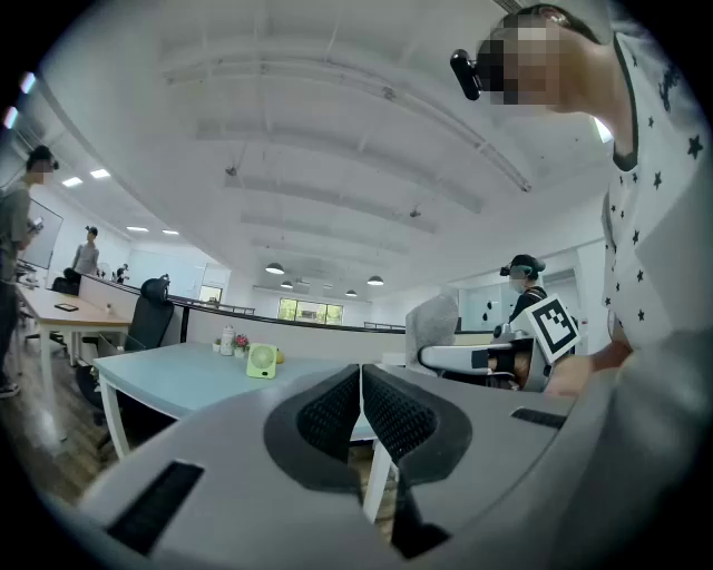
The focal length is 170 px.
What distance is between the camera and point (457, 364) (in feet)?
0.51

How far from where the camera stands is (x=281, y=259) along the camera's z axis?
6313mm

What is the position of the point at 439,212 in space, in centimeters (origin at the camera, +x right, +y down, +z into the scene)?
(190.9, -166.5, 351.3)

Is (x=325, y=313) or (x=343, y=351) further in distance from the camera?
(x=325, y=313)

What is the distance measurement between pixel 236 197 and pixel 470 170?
4.99 m

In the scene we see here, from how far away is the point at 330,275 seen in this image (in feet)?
22.58

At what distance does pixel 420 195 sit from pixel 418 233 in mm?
1459

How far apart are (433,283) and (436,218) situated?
5.726 ft

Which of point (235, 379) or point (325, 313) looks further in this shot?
point (325, 313)

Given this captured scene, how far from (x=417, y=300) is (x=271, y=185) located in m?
4.98

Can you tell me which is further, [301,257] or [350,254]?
[301,257]

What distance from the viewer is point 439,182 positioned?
104.09 inches

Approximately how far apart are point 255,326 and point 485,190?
4.03 m

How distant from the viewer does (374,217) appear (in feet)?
13.15

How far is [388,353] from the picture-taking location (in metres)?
1.21

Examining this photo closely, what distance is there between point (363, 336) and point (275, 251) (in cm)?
562.0

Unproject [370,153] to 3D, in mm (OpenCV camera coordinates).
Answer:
(209, -2097, 2296)

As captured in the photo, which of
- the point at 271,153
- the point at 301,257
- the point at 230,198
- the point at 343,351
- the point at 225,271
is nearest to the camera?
the point at 343,351

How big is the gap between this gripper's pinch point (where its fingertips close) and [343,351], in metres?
1.21

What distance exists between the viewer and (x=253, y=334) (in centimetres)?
105.1

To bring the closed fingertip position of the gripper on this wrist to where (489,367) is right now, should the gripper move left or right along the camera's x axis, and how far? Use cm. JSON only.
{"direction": "right", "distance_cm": 12.9}

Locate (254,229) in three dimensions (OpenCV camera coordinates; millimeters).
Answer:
(-3127, -1635, 4528)

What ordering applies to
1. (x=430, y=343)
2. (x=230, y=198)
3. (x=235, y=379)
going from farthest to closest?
(x=230, y=198) > (x=235, y=379) > (x=430, y=343)

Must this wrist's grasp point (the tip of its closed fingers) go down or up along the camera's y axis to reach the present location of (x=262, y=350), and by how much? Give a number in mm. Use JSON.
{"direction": "down", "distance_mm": 273}

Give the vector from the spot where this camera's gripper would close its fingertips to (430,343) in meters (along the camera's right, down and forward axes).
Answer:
(0.085, 0.023, 0.087)

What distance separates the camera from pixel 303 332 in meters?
1.16

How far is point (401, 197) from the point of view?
10.849ft
